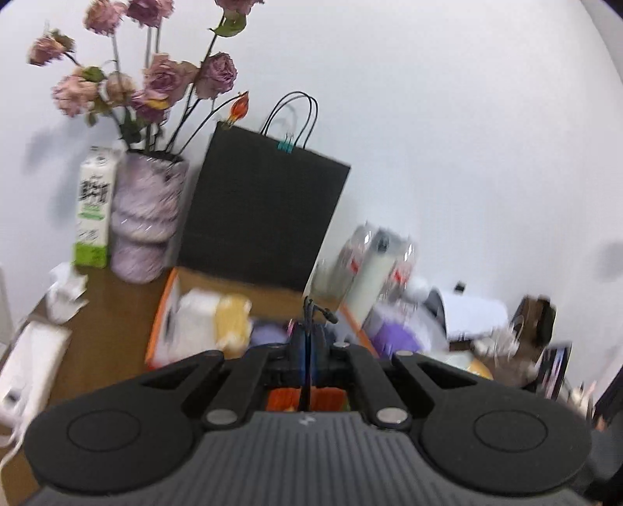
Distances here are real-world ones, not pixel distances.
A straight line from the spot at column 435, row 46 to the spot at column 161, row 333 would be 81.9 cm long.
Going straight from the spot at column 216, row 89 to the spot at column 540, row 116 covers 101.7 cm.
From the lens, the spot at column 161, row 333 is about 32.6 cm away.
In the depth comparison of the spot at column 523, row 332 and the spot at column 216, row 89, the closer one is the spot at column 216, row 89.
As the crow flies, the spot at column 287, row 183 to the spot at column 523, row 332 is 125.8 cm.
The camera sees the spot at column 334, row 259 at a depth of 70.6 cm.
The camera sees the spot at column 435, row 46 at a depth of 52.2 cm.
Of the spot at column 287, row 183 and the spot at column 540, row 116, the one farther from the camera is the spot at column 540, row 116.
